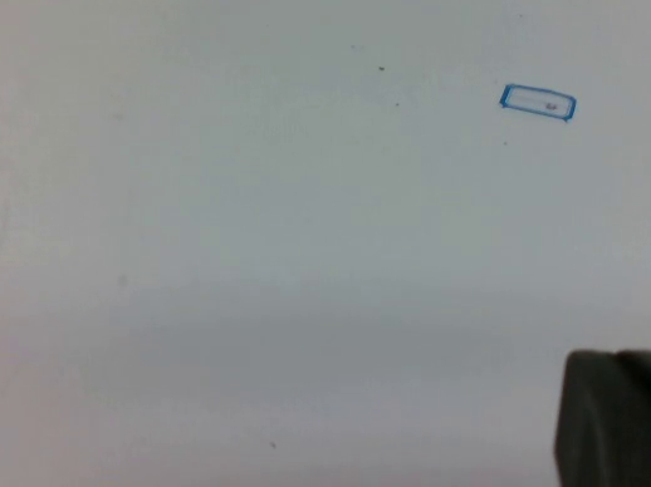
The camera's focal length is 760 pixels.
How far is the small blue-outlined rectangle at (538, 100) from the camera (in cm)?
38.0
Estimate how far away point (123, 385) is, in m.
0.268
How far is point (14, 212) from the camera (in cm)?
32.6
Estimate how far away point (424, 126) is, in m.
0.378
